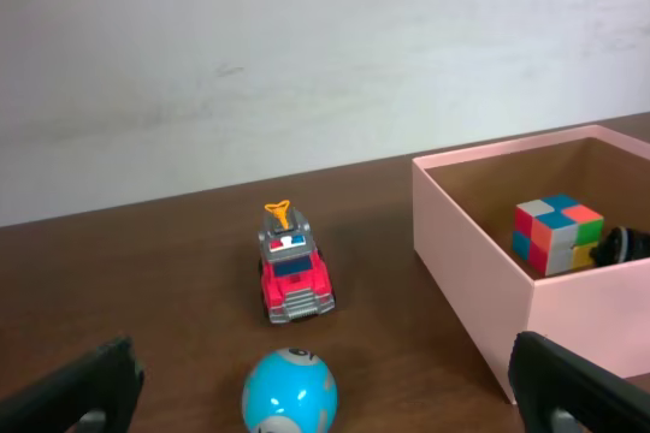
Because of the cube at pixel (x=559, y=226), which side of the frame is the safe lane, left or right? Answer: left
In a y-up frame laid over the photo, is the y component of the offset vector from the blue ball toward the cube at pixel (x=559, y=226) negative or positive? Answer: positive
If the gripper were lined up over the cube at pixel (x=559, y=226) but meant to reach the toy truck, which way should it shift in the image, left or right? Answer: left
